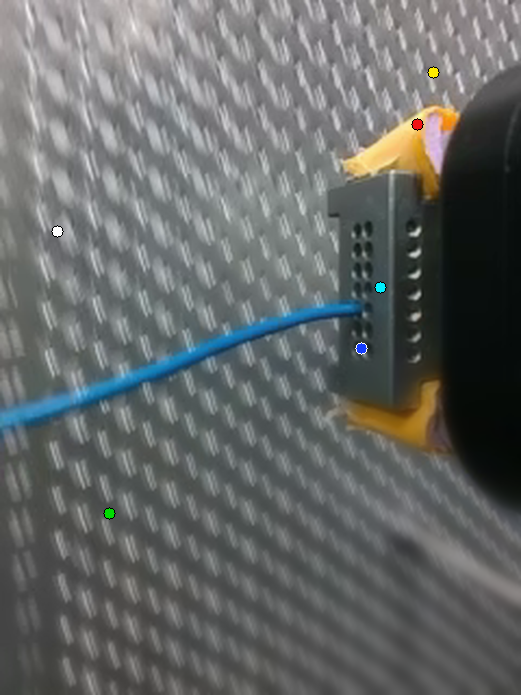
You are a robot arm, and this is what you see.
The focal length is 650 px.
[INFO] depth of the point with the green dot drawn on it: 297 millimetres
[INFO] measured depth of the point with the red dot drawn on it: 119 millimetres
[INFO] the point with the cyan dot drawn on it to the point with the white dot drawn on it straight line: 181 millimetres
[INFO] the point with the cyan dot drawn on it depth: 122 millimetres
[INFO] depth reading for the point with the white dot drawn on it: 266 millimetres
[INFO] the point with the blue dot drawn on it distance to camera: 131 millimetres
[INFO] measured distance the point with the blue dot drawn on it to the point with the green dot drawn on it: 201 millimetres
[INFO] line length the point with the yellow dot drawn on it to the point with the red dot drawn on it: 247 millimetres
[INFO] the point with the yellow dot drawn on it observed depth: 335 millimetres
